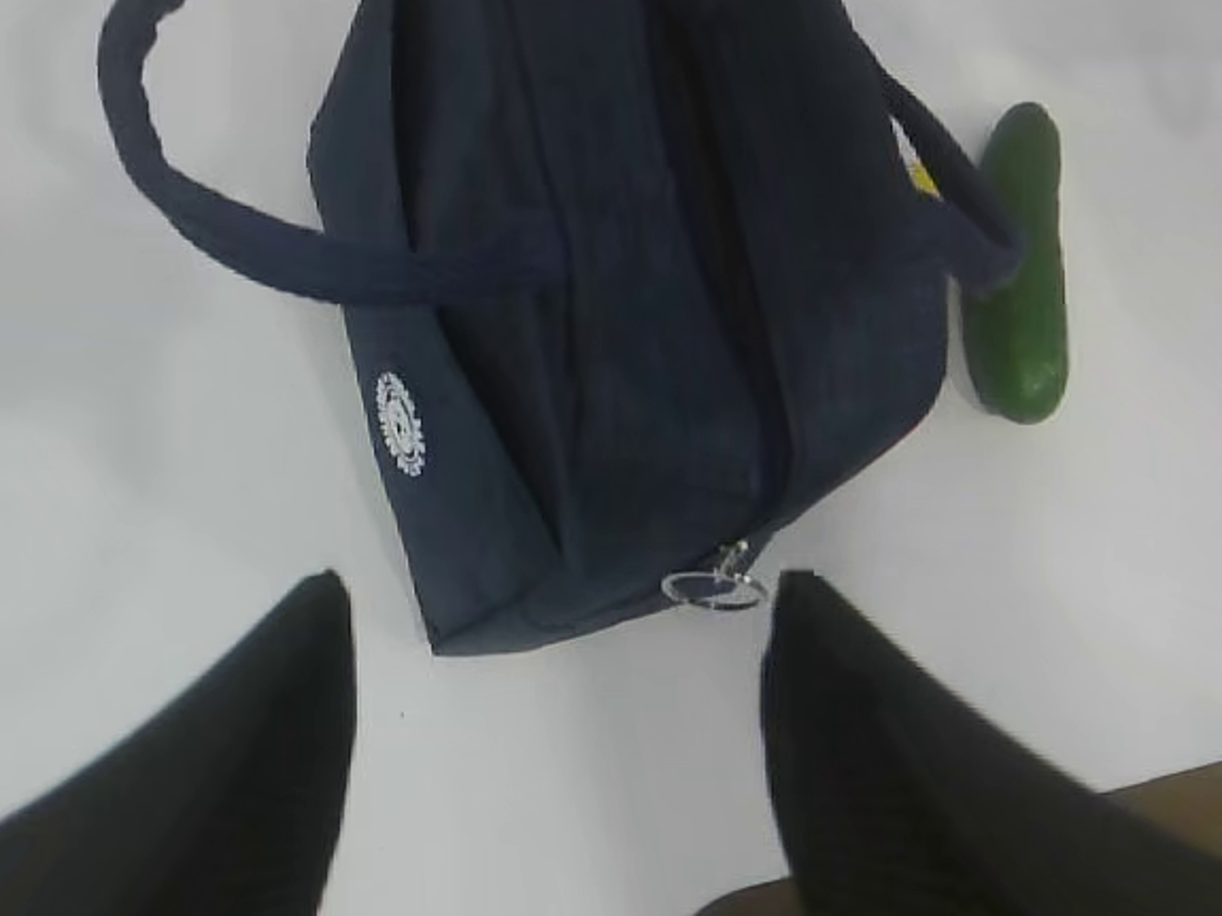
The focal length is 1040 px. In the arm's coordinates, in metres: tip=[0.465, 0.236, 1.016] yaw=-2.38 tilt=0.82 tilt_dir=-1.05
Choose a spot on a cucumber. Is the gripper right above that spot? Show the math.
Cucumber: at (1012, 326)
Going straight down, the gripper lands at: (364, 772)
Offset right in the image ≈ 0.261 m
Offset up in the image ≈ 0.184 m
Image right, in the arm's axes = (cos(yaw), sin(yaw)) = (cos(-2.38), sin(-2.38)) = (-0.724, -0.690)
Image up, in the arm's axes = (-sin(yaw), cos(yaw)) = (0.690, -0.724)
Move = offset right × image right + offset up × image up = 0.261 × (-0.724, -0.690) + 0.184 × (0.690, -0.724) = (-0.062, -0.313) m
Target = tip + move = (0.465, 0.236) + (-0.062, -0.313) = (0.403, -0.077) m
Length of the move = √((-0.062)² + (-0.313)²) = 0.319 m
Lined up (within 0.02 m)? 0.319 ≥ 0.02, so no
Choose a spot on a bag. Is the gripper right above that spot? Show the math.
Bag: at (634, 256)
Going straight down, the gripper lands at: (364, 772)
Offset right in the image ≈ 0.035 m
Offset up in the image ≈ 0.096 m
Image right, in the arm's axes = (cos(yaw), sin(yaw)) = (cos(-2.38), sin(-2.38)) = (-0.724, -0.690)
Image up, in the arm's axes = (-sin(yaw), cos(yaw)) = (0.690, -0.724)
Move = offset right × image right + offset up × image up = 0.035 × (-0.724, -0.690) + 0.096 × (0.690, -0.724) = (0.041, -0.094) m
Target = tip + move = (0.465, 0.236) + (0.041, -0.094) = (0.506, 0.142) m
Length of the move = √(0.041² + (-0.094)²) = 0.103 m
Lined up (within 0.02 m)? 0.103 ≥ 0.02, so no
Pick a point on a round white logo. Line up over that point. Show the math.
Round white logo: at (402, 432)
Going straight down, the gripper lands at: (364, 772)
Offset right in the image ≈ -0.002 m
Offset up in the image ≈ 0.095 m
Image right, in the arm's axes = (cos(yaw), sin(yaw)) = (cos(-2.38), sin(-2.38)) = (-0.724, -0.690)
Image up, in the arm's axes = (-sin(yaw), cos(yaw)) = (0.690, -0.724)
Move = offset right × image right + offset up × image up = -0.002 × (-0.724, -0.690) + 0.095 × (0.690, -0.724) = (0.067, -0.067) m
Target = tip + move = (0.465, 0.236) + (0.067, -0.067) = (0.532, 0.169) m
Length of the move = √(0.067² + (-0.067)²) = 0.095 m
Lined up already (within 0.02 m)? 0.095 ≥ 0.02, so no
